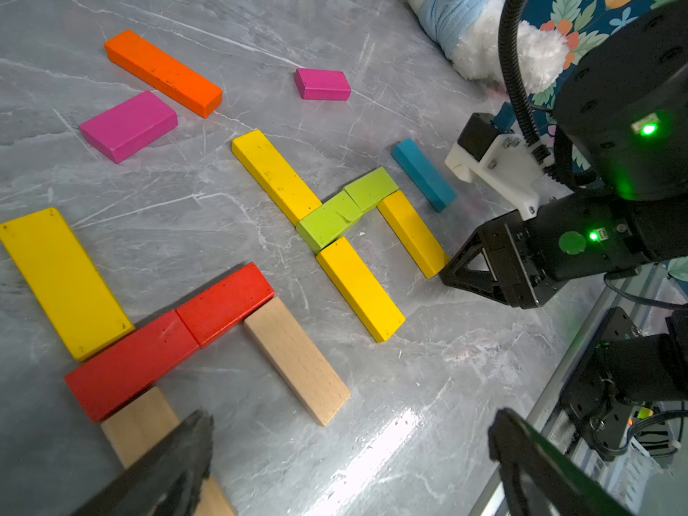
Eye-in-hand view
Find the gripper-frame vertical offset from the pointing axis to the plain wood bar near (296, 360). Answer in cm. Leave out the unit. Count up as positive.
-6.7

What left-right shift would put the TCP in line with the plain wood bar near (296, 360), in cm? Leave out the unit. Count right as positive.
-4.5

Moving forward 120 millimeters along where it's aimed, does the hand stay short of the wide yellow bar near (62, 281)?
no

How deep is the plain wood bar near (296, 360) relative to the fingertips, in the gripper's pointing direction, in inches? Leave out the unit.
3.7

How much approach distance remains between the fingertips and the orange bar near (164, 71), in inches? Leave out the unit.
9.2

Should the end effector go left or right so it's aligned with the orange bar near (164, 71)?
left

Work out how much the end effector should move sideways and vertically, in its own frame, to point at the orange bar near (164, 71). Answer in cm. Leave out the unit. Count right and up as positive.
[-17.1, 11.2]

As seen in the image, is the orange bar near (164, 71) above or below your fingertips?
above

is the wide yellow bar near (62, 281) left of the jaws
yes

